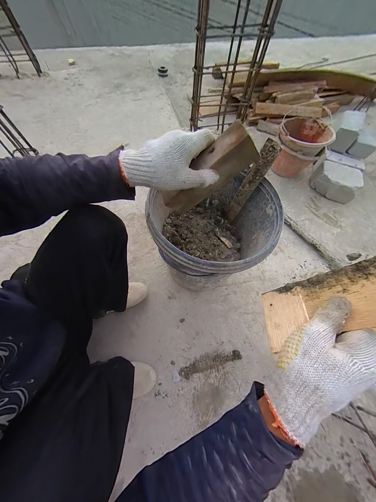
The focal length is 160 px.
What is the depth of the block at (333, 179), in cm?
85.3
